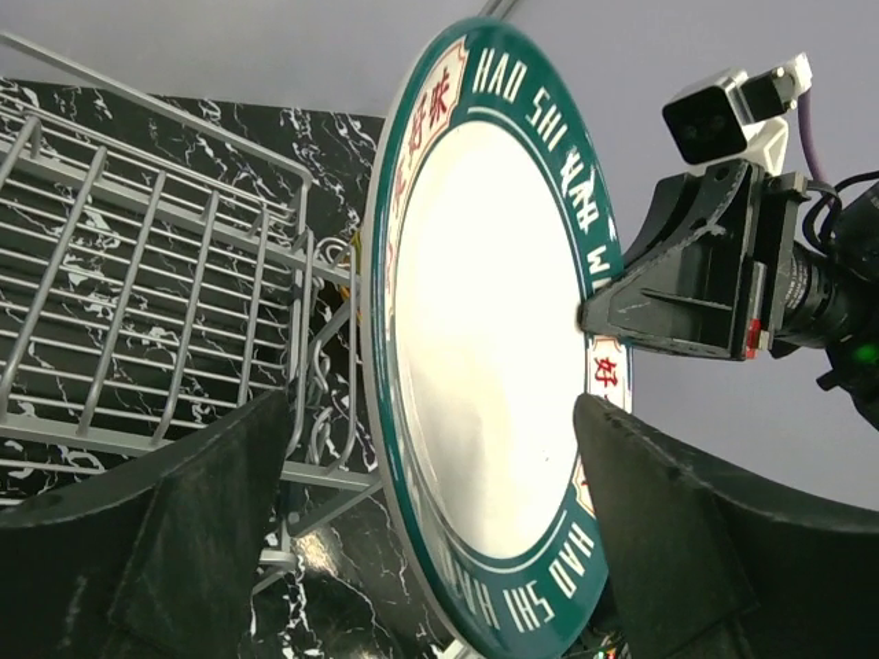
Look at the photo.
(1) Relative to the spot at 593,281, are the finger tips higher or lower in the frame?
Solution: Lower
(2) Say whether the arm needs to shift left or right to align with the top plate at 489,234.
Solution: Right
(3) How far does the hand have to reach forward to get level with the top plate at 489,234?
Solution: 7.0 cm
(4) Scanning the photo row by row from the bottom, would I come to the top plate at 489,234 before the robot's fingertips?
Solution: No
